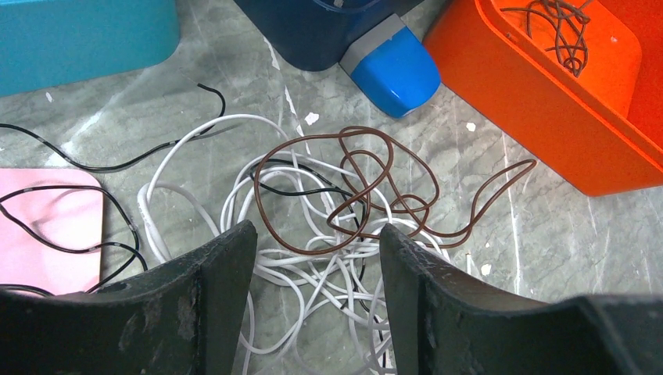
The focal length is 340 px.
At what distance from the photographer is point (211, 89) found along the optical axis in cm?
17.7

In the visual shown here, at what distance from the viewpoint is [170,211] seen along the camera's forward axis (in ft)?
0.525

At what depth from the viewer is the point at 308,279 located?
17.4cm

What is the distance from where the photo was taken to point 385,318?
0.598 ft

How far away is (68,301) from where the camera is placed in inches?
1.77

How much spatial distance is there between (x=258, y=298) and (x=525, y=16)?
289 millimetres

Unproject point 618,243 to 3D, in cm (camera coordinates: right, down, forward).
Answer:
(21.6, 4.0, 25.1)

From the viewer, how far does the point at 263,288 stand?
166mm

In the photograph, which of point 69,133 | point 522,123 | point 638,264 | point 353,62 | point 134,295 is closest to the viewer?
point 134,295

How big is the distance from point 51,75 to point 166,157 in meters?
0.059

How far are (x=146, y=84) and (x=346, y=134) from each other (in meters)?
0.108

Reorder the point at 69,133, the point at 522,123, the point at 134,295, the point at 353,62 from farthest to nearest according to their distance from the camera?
the point at 522,123 > the point at 353,62 > the point at 69,133 > the point at 134,295

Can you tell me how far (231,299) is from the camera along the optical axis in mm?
112

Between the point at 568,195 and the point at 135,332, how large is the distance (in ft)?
0.918

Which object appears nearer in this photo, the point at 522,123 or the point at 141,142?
the point at 141,142

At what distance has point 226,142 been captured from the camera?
17.5 cm

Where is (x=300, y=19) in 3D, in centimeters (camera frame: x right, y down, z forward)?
(-1.5, -8.2, 16.3)

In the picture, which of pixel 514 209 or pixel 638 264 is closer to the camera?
pixel 514 209

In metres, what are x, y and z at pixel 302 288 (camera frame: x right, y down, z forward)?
(-0.014, 0.050, 0.172)

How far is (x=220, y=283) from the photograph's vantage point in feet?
0.334

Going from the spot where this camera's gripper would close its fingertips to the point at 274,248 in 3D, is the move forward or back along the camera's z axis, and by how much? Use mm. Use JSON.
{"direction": "forward", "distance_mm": 22}

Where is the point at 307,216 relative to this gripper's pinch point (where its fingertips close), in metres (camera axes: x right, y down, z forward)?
(-0.006, -0.003, 0.031)

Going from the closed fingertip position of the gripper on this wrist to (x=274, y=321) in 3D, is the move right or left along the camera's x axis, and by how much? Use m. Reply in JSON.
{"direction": "left", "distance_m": 0.021}

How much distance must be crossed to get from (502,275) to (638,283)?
127 millimetres

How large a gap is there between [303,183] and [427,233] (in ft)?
0.260

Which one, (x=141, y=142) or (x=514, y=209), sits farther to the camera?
(x=514, y=209)

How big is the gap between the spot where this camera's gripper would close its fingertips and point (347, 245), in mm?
38
